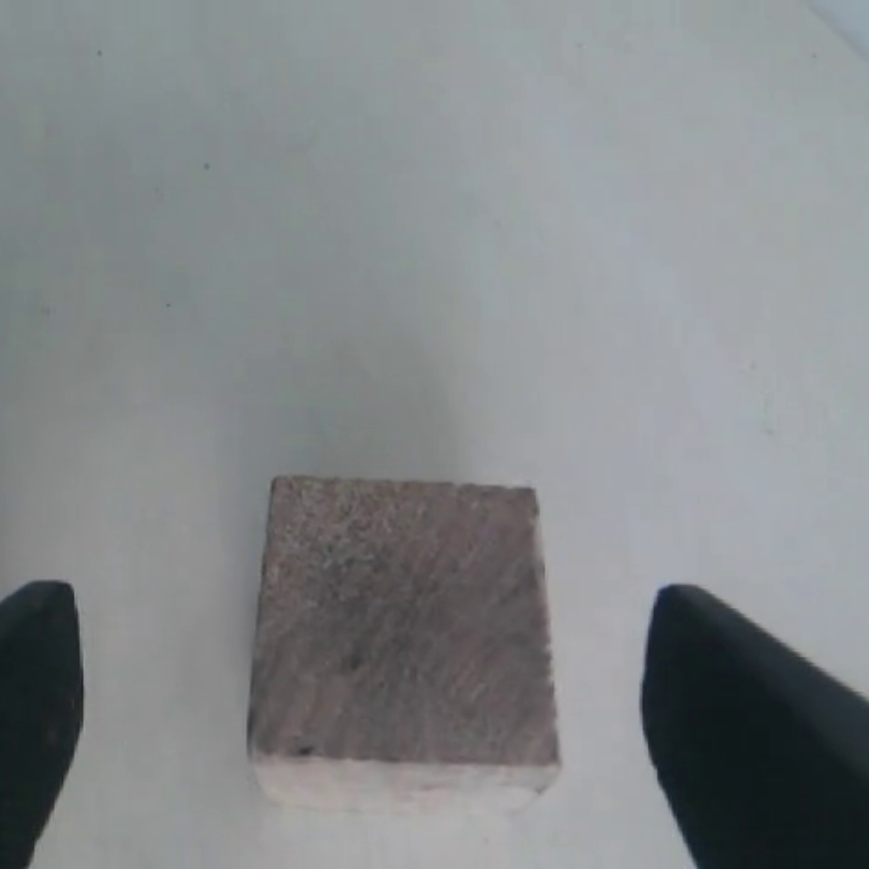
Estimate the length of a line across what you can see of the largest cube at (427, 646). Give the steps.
Actual size ≈ 4.7 cm
Edges: (255, 641), (548, 651)
Size in pixels = √((548 - 255)² + (651 - 641)²) = 293 px
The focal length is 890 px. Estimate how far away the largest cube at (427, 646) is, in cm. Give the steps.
Depth = focal length × actual size / size in pixels = 890 × 4.7 / 293 = 14.3 cm
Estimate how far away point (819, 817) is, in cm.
8.0
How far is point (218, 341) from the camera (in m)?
0.244
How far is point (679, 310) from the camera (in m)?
0.252
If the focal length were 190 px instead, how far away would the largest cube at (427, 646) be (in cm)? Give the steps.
Depth = focal length × actual size / size in pixels = 190 × 4.7 / 293 = 3.0 cm
